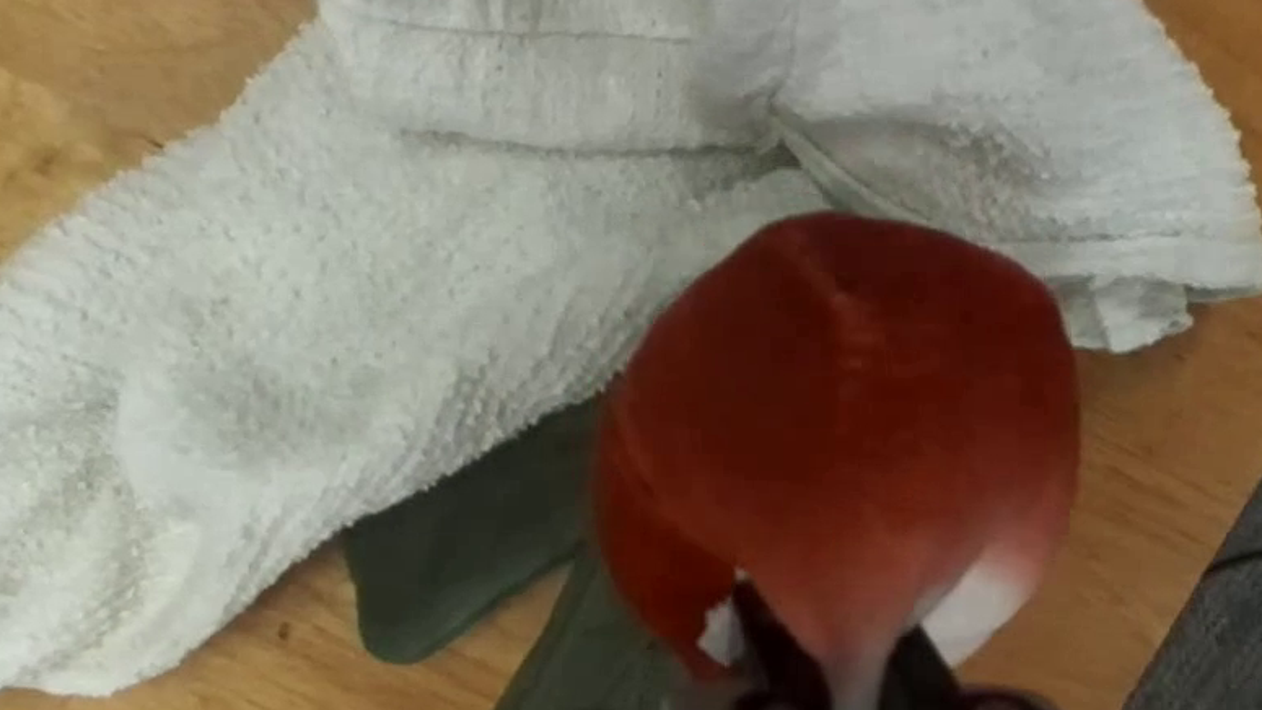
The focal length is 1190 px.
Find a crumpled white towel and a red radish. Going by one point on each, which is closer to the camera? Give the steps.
Crumpled white towel: at (210, 363), depth ~ 22.7 cm
Red radish: at (837, 381), depth ~ 15.5 cm
Comparison: 15.5 < 22.7
Closer: red radish
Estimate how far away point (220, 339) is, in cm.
22.6
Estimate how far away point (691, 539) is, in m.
0.160
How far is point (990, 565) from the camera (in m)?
0.156
